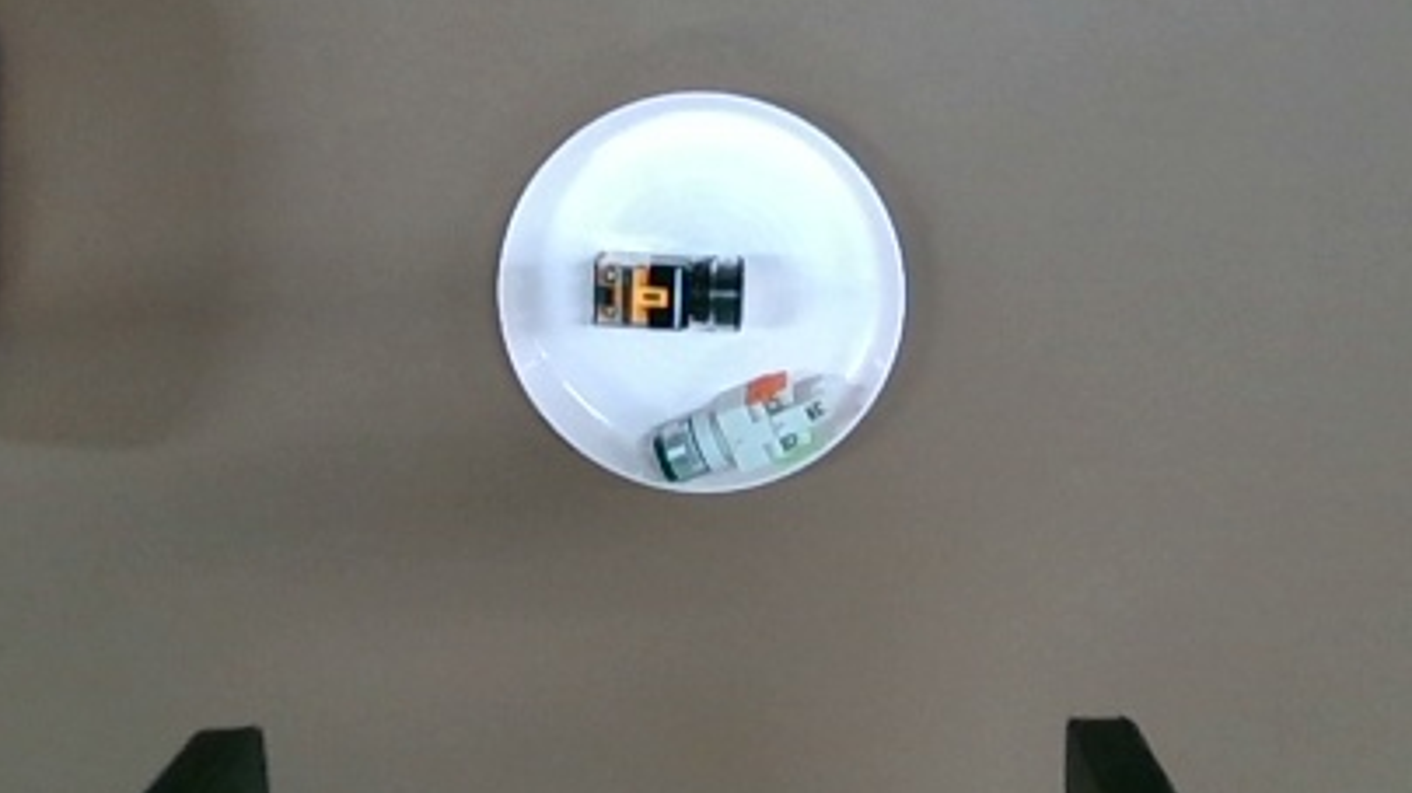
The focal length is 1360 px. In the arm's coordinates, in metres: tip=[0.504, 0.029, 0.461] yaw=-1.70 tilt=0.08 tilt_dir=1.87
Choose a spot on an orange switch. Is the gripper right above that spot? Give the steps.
Orange switch: pixel (672, 291)
Going straight down, the gripper lands at: (793, 239)
Error right in the image ~ -0.052 m
Error up in the image ~ -0.020 m
Image right, in the arm's axes = (cos(yaw), sin(yaw)) = (cos(-1.70), sin(-1.70)) = (-0.129, -0.992)
Image up, in the arm's axes = (-sin(yaw), cos(yaw)) = (0.992, -0.129)
Move = error right * image right + error up * image up = -0.052 * (-0.129, -0.992) + (-0.020) * (0.992, -0.129) = (-0.013, 0.054) m
Goal = tip + move = (0.504, 0.029) + (-0.013, 0.054) = (0.491, 0.083) m
Length of the move = sqrt((-0.013)**2 + 0.054**2) = 0.056 m
Lined up (within 0.02 m)? 0.056 >= 0.02, so no
